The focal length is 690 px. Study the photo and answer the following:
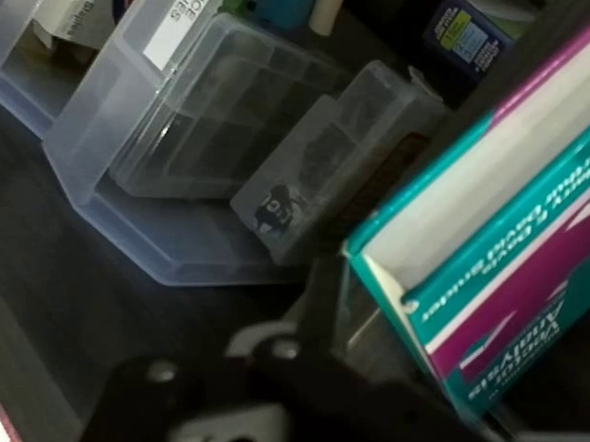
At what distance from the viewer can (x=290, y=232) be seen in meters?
0.398

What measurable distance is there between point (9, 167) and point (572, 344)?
1.240 feet

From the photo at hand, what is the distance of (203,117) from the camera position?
0.394 meters

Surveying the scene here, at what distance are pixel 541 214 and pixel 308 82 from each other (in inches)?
11.06

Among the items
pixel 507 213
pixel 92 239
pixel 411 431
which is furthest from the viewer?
pixel 92 239

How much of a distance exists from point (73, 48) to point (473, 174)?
1.338 feet

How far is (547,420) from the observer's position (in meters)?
0.485

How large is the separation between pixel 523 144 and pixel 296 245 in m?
0.246

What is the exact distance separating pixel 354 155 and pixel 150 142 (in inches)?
4.26

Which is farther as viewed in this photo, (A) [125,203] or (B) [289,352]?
(A) [125,203]

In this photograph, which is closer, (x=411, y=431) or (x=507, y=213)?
(x=411, y=431)

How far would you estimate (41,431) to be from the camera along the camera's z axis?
0.274m

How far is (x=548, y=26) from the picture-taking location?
7.91 inches

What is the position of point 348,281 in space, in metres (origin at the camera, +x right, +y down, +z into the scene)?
(0.011, 0.013, 0.146)

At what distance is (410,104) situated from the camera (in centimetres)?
37.2

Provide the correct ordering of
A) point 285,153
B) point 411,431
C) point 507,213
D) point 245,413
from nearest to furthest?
point 411,431 < point 245,413 < point 507,213 < point 285,153

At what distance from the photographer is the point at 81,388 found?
283 mm

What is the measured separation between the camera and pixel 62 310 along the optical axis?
1.035ft

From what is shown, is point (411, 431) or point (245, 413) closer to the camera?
point (411, 431)

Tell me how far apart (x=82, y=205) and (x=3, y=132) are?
6.9cm

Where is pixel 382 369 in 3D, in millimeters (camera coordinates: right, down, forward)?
(34, 57, 265)

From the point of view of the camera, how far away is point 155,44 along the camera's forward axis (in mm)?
378

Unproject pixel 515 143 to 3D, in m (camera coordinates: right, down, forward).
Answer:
(0.054, -0.019, 0.165)
